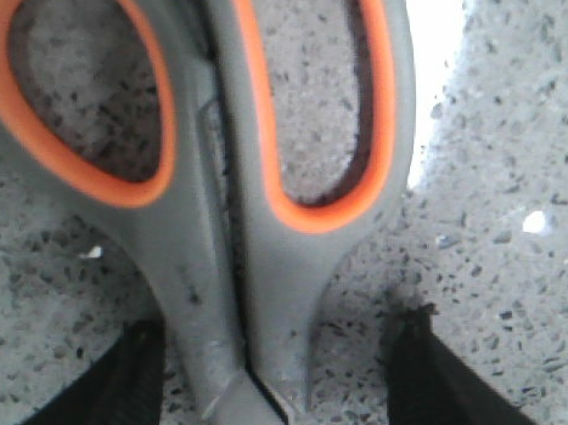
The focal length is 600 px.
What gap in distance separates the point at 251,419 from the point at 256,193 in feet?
0.154

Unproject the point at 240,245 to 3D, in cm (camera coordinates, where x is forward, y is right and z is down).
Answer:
(11.2, -0.8, 0.6)

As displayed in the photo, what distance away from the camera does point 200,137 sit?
10.4 centimetres

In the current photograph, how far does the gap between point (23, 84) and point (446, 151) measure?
0.265 feet

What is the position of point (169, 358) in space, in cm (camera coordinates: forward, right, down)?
(12.5, -2.4, 3.0)

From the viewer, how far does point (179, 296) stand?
0.364 feet

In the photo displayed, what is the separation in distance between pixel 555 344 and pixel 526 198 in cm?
3.3

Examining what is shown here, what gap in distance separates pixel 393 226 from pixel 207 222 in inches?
1.49

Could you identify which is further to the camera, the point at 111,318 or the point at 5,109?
the point at 111,318

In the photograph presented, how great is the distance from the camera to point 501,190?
119 millimetres

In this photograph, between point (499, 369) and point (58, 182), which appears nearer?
point (58, 182)

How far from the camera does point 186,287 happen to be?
0.110 m

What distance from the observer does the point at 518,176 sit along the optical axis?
11.8 centimetres

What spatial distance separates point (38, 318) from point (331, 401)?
63mm

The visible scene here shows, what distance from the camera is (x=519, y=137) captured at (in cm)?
11.6

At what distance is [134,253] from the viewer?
11.0 cm

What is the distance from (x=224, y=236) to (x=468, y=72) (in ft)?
0.181

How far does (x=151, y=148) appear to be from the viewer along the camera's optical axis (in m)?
0.115

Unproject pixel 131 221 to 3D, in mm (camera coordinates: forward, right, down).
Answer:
(107, -27, 2)

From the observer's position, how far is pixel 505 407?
0.086 metres
